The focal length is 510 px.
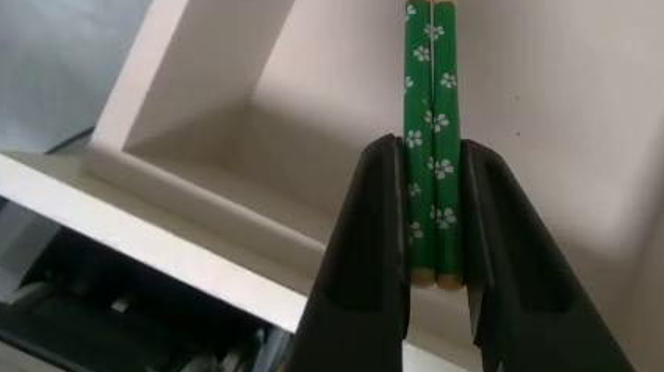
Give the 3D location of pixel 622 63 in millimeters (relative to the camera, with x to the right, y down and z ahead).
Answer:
(224, -95, 367)

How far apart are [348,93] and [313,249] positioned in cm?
17.0

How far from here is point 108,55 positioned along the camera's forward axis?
2.885ft

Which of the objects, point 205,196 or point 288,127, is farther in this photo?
point 288,127

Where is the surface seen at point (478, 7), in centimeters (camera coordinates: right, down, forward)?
(11.5, -14.1, 38.6)

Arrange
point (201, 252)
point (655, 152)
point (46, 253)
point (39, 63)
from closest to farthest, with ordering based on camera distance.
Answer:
point (201, 252) → point (655, 152) → point (46, 253) → point (39, 63)

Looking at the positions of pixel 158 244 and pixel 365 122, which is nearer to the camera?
pixel 158 244

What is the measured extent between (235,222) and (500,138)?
0.701 ft

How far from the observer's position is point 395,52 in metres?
0.40

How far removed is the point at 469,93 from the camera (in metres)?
0.39

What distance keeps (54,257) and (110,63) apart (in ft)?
1.29

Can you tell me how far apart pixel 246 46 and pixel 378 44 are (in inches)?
4.02

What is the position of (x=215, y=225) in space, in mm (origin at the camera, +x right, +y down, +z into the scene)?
(-59, 20, 275)

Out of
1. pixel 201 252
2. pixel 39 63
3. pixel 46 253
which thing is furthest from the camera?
pixel 39 63

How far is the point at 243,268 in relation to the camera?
0.24 m

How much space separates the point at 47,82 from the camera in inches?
35.44

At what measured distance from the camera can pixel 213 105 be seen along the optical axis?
1.175 ft

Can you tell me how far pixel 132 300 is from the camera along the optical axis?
610mm

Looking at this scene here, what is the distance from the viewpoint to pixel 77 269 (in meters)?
0.62

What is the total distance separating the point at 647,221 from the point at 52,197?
37.9 cm

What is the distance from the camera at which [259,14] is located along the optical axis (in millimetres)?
360

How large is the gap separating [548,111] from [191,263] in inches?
11.00

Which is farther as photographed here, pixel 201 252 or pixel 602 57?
pixel 602 57
